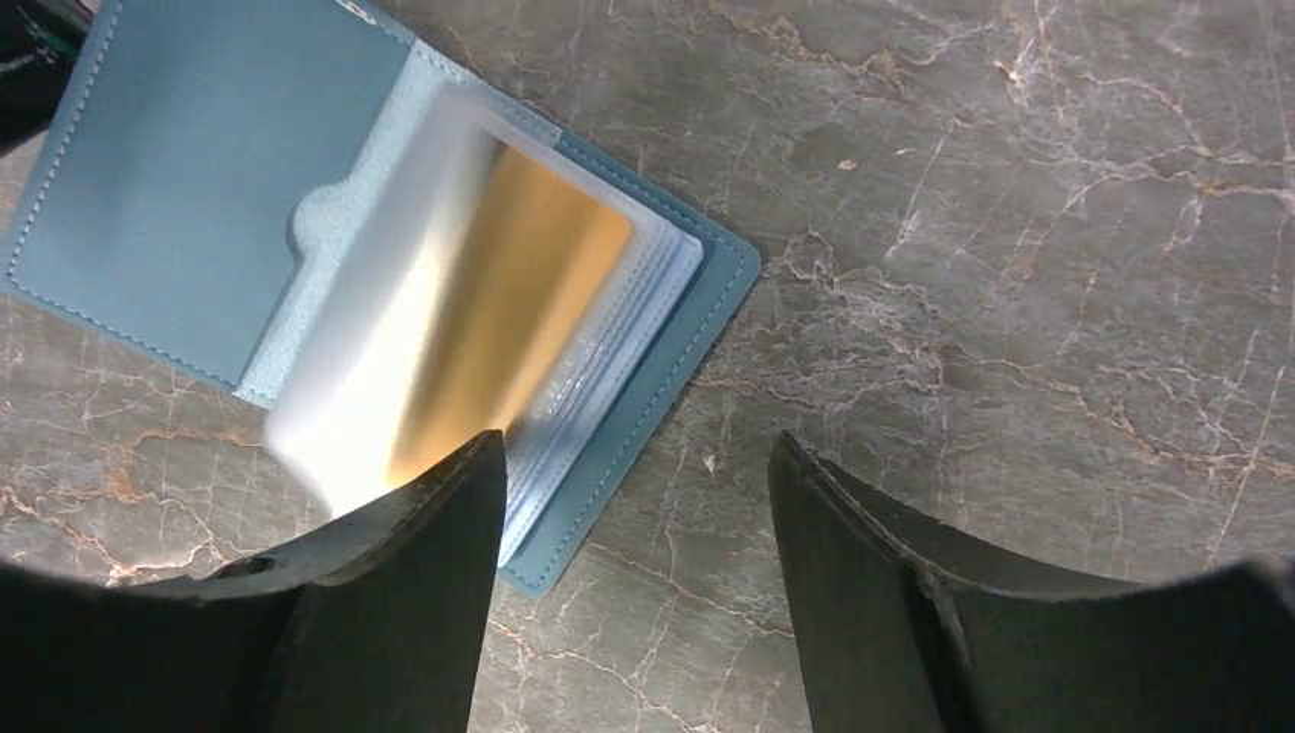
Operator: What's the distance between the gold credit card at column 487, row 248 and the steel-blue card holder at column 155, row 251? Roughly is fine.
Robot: Close to 9 centimeters.
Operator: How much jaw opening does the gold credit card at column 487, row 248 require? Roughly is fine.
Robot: Maybe 6 centimeters.
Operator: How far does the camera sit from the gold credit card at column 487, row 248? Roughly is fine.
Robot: Estimated at 16 centimeters.
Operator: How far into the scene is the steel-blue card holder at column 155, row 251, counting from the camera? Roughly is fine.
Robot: It's roughly 17 centimeters from the lens.
